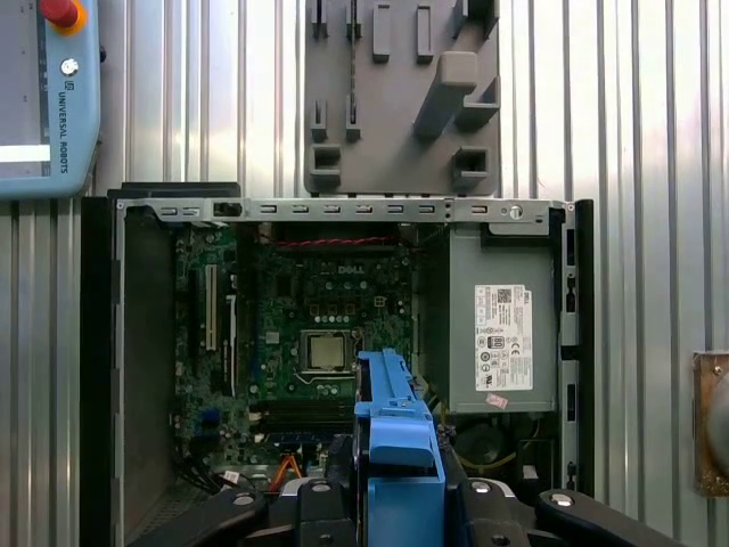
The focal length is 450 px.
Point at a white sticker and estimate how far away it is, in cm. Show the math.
Location: (501, 331)
Edges: (503, 285), (504, 391)
Size in the image = sqrt((504 - 503)^2 + (391 - 285)^2) = 106 px
Real size ≈ 7.8 cm
Distance from the camera = focal length * real size / size in the image = 450 * 7.8 / 106 = 33.1 cm
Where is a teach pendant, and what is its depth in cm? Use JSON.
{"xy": [46, 103], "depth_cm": 43.9}
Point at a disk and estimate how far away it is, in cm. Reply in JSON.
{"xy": [393, 427], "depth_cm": 13.3}
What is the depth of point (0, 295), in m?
0.470
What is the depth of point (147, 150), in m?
0.477
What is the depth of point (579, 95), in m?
0.497
